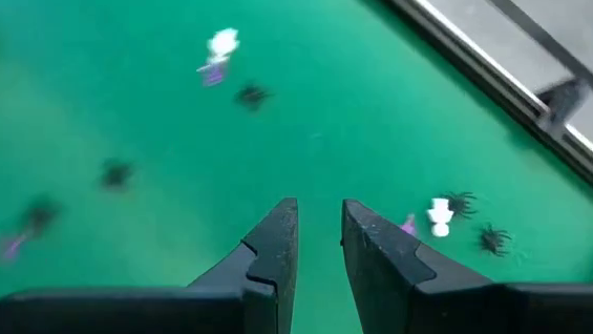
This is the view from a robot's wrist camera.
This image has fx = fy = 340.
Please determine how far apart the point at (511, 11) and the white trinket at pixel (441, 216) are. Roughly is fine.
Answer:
59 inches
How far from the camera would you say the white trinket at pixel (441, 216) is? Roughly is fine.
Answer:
13 inches
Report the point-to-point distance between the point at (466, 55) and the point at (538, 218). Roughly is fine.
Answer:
7 inches
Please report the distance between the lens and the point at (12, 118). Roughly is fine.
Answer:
12 inches
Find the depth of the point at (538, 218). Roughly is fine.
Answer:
13 inches
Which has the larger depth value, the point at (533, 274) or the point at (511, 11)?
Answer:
the point at (511, 11)
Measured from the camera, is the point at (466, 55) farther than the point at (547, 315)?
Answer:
yes
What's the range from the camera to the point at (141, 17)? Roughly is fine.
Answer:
13 inches
